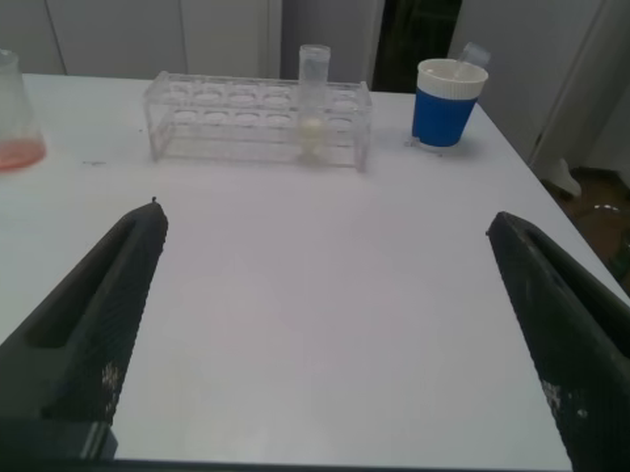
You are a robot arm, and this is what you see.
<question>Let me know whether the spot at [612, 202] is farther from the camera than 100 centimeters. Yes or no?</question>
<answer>yes</answer>
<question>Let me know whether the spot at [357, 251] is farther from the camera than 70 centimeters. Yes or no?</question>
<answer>no</answer>
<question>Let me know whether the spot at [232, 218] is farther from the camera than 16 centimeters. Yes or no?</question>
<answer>yes</answer>
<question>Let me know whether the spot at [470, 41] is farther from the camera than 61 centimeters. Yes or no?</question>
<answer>yes</answer>
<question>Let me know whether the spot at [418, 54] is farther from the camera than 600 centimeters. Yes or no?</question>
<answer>no</answer>
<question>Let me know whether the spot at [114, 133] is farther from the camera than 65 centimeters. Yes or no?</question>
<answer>no</answer>
